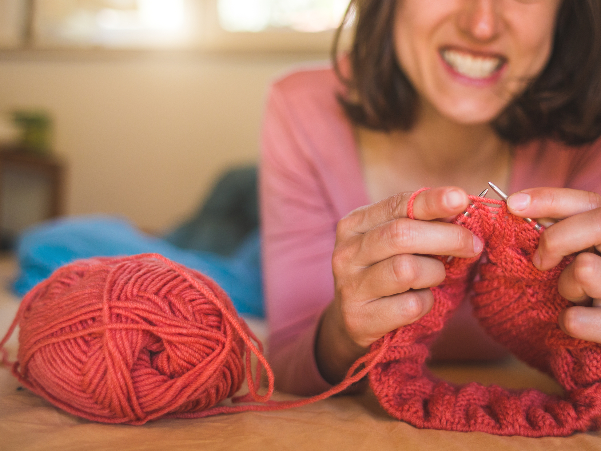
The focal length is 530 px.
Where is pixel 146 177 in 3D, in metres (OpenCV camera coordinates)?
(-0.74, -0.23, 2.56)

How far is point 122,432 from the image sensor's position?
44cm

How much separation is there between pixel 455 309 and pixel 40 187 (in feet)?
8.59

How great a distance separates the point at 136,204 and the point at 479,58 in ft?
7.02

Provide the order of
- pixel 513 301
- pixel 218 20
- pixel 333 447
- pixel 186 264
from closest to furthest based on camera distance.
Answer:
pixel 333 447
pixel 513 301
pixel 186 264
pixel 218 20

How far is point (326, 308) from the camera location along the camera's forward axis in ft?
1.93

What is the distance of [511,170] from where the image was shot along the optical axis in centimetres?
85

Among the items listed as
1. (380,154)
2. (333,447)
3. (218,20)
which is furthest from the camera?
(218,20)

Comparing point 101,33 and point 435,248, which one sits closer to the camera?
point 435,248

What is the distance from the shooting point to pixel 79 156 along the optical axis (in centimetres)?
262

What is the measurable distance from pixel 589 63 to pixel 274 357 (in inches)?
22.9

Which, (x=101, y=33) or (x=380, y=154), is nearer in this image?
(x=380, y=154)

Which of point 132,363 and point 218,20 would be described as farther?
point 218,20

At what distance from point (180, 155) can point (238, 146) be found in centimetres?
28

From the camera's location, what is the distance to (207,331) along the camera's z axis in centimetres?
47

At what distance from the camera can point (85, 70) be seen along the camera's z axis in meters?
2.55

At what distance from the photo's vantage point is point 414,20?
0.71 metres

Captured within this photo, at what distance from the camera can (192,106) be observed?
2.50m

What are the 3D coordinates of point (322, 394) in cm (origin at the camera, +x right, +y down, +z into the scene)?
(2, 16, 49)

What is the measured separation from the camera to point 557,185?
31.7 inches

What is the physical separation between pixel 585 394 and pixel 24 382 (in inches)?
20.7

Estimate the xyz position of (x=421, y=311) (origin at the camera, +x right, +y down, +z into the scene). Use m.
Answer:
(0.11, 0.08, 0.46)

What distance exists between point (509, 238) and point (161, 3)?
7.83 feet
